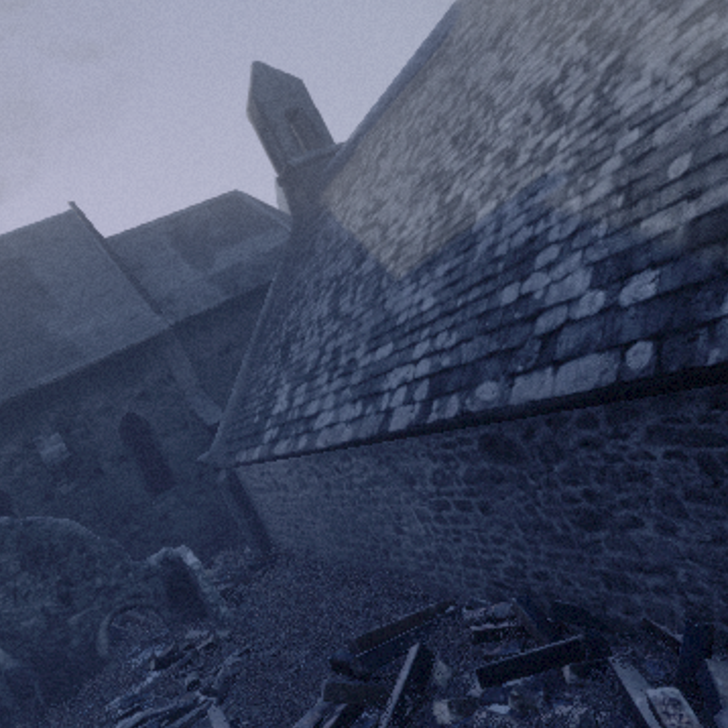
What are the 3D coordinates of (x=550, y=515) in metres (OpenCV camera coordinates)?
(1.82, 1.51, 6.75)

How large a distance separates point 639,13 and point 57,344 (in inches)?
673

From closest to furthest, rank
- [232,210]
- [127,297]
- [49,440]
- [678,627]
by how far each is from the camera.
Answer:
[678,627] → [49,440] → [127,297] → [232,210]

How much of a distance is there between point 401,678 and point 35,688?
30.5 ft

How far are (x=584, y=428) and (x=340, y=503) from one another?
6.45 m

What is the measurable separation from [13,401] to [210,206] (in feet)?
36.4

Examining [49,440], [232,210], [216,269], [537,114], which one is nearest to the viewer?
[537,114]

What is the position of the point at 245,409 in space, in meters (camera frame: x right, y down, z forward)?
(-3.25, 1.21, 17.13)

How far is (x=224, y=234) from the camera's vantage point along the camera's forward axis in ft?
77.0

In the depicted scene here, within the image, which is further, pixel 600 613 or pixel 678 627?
pixel 600 613

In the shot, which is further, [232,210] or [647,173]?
[232,210]

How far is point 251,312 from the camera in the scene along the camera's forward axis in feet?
69.8

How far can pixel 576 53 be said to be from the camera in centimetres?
763

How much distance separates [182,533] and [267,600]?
6.67 meters

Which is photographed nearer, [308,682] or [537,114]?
[537,114]

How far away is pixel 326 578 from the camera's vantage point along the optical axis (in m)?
11.9

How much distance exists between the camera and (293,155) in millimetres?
19186

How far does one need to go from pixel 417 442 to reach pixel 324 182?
12.1m

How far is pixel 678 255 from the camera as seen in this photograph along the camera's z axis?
501 cm

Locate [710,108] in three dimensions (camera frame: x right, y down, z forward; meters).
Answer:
(2.60, -1.95, 5.27)

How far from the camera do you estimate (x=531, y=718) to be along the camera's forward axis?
604 centimetres

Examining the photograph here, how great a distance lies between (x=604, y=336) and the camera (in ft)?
17.6

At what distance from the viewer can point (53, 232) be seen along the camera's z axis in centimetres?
2219
